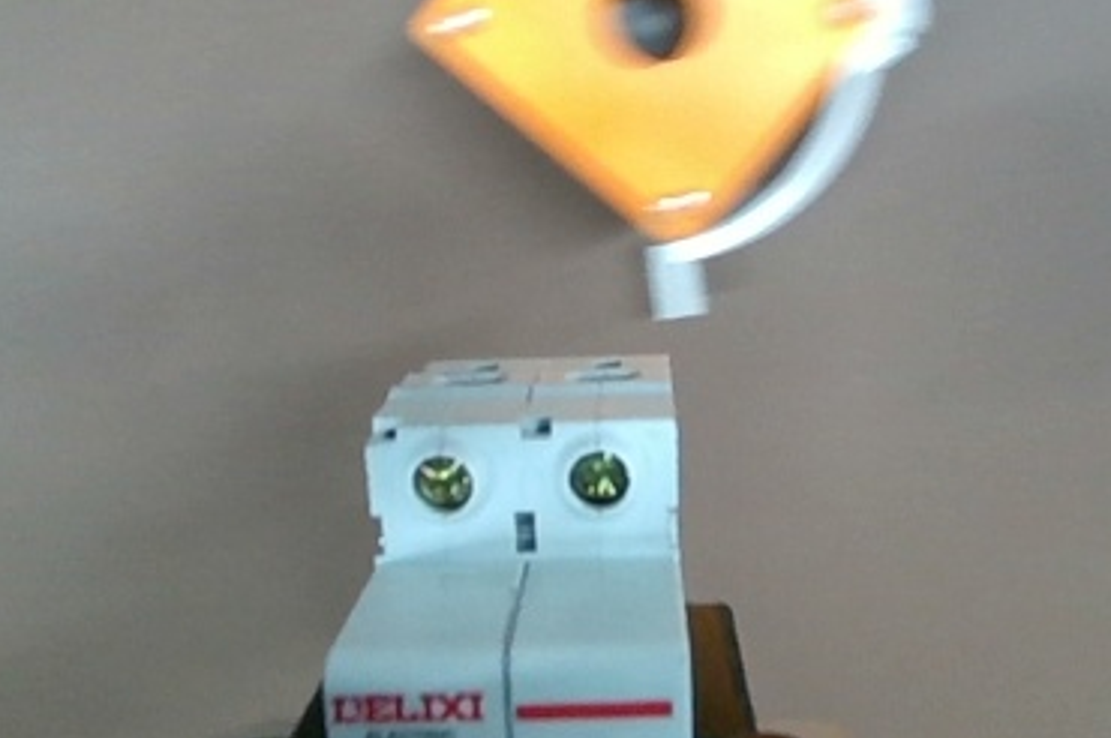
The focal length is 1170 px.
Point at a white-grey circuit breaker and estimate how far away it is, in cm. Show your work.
Location: (511, 640)
Edges: (328, 662), (691, 654)
Apparent span = √((691 - 328)² + (662 - 654)²) = 363 px
Real span ≈ 3.6 cm
Distance from the camera = focal length · real span / apparent span = 1170 · 3.6 / 363 = 11.6 cm
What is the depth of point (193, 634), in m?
0.348
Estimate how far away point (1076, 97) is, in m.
0.321
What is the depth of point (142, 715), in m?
0.353
